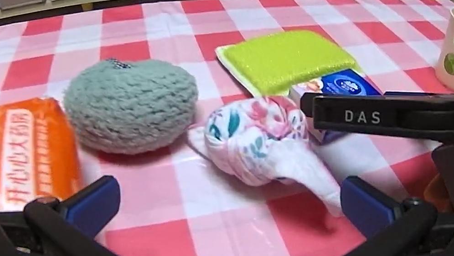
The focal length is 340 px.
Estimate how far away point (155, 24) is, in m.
0.364
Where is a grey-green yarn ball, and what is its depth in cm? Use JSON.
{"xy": [121, 107], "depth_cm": 19.3}
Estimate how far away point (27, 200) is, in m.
0.115
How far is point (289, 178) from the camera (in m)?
0.171
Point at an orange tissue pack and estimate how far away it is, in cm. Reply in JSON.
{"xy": [4, 157], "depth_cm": 12.6}
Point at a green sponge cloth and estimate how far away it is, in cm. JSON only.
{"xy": [275, 62], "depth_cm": 28.5}
